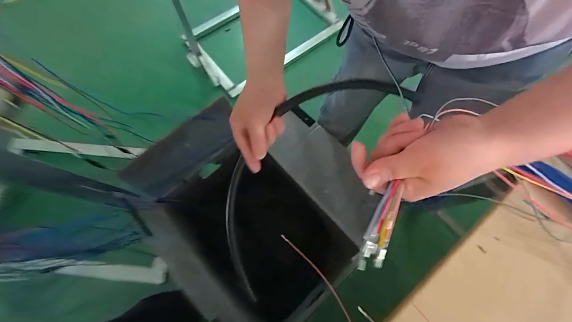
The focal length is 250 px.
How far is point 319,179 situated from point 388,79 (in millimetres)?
342

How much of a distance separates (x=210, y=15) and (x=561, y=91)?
1.480 meters

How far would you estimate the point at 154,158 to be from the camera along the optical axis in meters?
0.675

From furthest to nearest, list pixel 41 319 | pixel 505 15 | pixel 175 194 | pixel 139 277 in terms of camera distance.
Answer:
pixel 41 319 → pixel 139 277 → pixel 175 194 → pixel 505 15

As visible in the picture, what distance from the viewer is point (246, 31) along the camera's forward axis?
35.1 cm

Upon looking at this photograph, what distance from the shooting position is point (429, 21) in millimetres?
205

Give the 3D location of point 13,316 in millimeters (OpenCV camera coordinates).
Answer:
(-978, 559, 897)

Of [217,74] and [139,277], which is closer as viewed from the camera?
[139,277]

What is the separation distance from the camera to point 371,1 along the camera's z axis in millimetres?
231

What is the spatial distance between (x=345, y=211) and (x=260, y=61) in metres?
0.516

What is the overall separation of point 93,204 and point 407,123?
0.663 m

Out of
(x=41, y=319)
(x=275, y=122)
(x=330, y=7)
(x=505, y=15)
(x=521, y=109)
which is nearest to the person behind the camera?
(x=505, y=15)

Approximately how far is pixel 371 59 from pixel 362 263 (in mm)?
477

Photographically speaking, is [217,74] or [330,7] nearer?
[217,74]

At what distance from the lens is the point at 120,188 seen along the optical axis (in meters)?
0.622

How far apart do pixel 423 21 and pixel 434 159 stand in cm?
11.4

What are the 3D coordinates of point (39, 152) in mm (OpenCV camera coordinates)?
(-1047, -35, 1064)

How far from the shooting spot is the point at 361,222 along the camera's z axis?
0.712 metres

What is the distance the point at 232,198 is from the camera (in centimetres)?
38.8

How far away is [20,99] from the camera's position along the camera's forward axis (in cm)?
40.2

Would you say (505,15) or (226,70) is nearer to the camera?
(505,15)

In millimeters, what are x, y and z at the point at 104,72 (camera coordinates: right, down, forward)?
(-677, -330, 935)

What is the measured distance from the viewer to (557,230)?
1.056 feet
